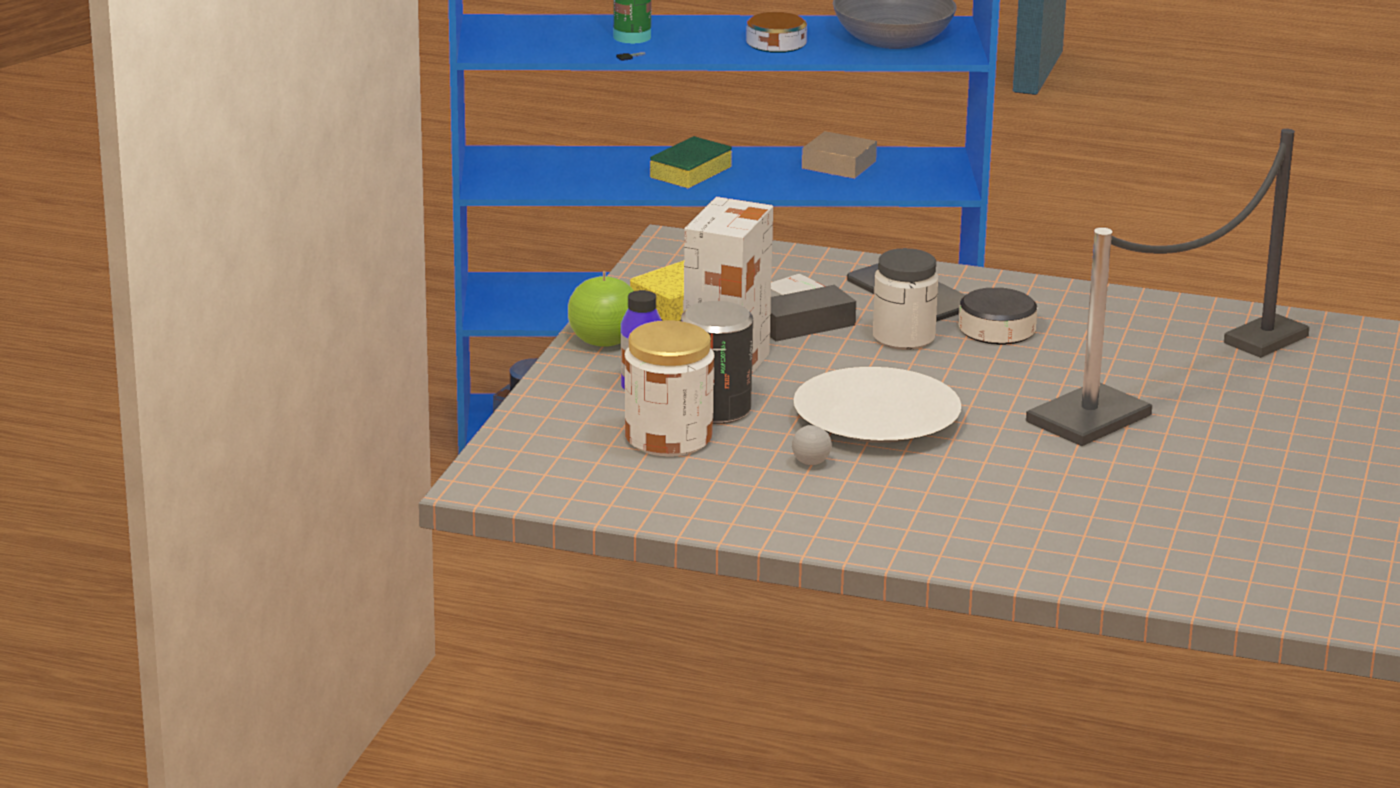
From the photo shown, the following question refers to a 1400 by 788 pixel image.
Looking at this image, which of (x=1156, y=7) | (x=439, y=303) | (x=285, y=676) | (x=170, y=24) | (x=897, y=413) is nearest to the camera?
(x=170, y=24)

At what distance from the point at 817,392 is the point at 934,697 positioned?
2.786 ft

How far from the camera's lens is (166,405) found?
10.138ft

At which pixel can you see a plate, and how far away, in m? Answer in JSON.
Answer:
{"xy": [877, 403], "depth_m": 3.192}

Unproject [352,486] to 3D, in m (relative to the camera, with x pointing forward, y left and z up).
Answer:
(3.626, 0.412, -0.110)

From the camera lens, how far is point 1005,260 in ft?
17.107

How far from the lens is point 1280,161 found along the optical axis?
3.254 metres

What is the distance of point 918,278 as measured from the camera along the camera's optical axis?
3.285 metres

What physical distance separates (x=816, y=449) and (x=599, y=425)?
24.1 cm

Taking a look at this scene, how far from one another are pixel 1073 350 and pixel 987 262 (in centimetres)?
188.7

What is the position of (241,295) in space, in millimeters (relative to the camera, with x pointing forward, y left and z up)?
(3233, 485, 104)

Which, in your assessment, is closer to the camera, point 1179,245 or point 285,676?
point 1179,245

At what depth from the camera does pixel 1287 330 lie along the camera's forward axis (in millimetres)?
3348

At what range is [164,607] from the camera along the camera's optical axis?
3153mm

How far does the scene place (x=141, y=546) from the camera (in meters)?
3.096

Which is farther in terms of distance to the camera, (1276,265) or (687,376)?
(1276,265)

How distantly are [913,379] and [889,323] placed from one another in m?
0.113

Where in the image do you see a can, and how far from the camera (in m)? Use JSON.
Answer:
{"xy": [997, 316], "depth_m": 3.323}

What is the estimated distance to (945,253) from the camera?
523.8 centimetres
